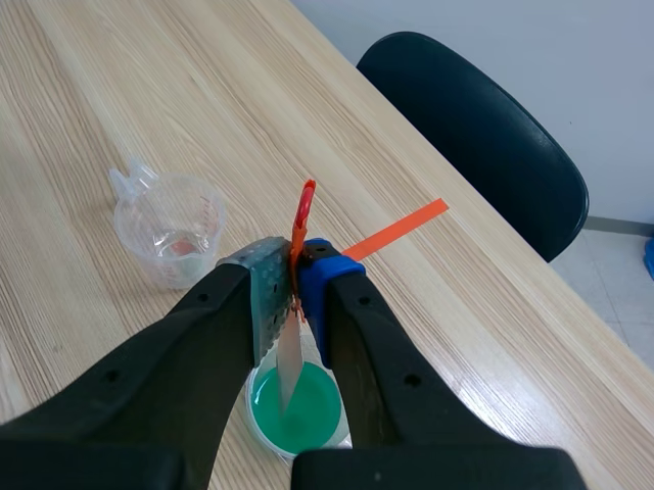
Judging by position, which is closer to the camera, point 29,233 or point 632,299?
point 29,233

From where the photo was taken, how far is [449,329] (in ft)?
1.478

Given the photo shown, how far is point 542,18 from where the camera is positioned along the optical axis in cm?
85.7

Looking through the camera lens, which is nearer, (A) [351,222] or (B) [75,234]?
(B) [75,234]

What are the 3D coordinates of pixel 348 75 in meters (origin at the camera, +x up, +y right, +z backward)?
(0.270, 0.026, -0.640)

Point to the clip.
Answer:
[300, 223]

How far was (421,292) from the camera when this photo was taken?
46.6 centimetres

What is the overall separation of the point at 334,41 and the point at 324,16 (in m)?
0.058

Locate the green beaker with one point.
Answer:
[296,407]

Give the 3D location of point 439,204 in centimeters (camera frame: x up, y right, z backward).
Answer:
(5.1, 14.4, -53.9)

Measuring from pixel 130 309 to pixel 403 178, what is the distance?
1.214 feet

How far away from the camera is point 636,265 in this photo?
153.3 centimetres

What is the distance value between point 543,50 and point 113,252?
99.2 cm

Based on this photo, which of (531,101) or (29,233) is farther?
(531,101)

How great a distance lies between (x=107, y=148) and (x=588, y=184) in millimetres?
1431

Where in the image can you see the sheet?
[290,358]

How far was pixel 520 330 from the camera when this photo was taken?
1.537 ft

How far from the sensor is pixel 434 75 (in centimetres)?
60.7

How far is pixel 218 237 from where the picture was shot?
35.7 cm

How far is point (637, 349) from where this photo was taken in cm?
135.3
